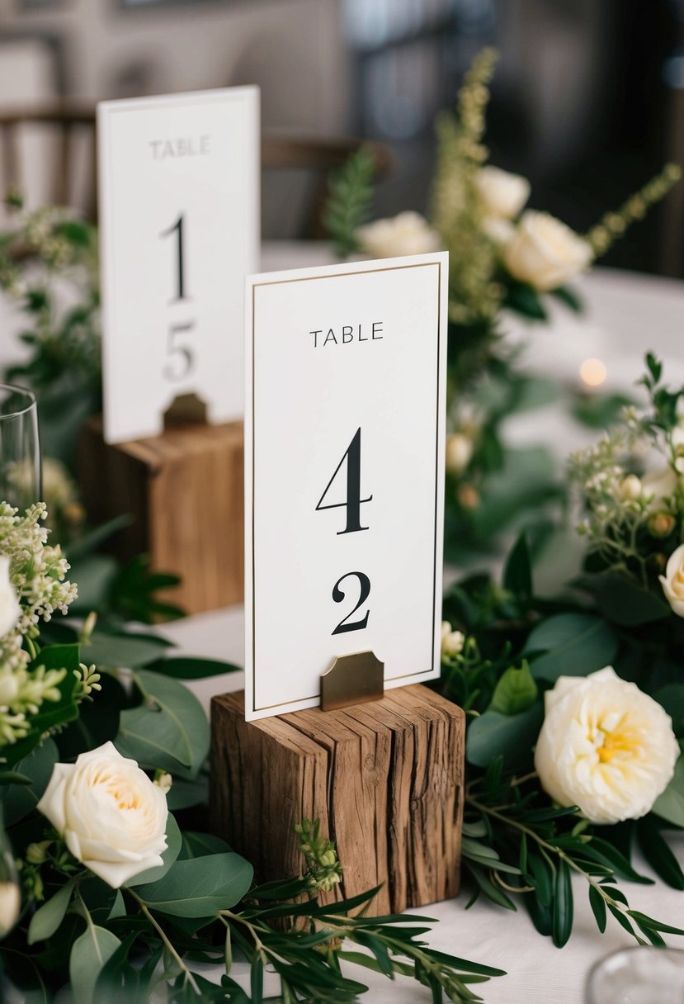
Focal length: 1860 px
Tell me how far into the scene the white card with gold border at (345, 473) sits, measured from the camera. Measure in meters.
Roughly 0.848 m from the viewpoint.
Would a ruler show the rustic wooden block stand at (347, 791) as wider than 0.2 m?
No
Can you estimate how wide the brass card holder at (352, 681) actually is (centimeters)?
I'd put it at 3.4 cm.
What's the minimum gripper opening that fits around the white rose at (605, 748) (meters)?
Probably around 0.072 m.
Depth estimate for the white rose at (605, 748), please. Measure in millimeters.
Around 866 mm.
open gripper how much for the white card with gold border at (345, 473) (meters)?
Best guess: 0.090 m.
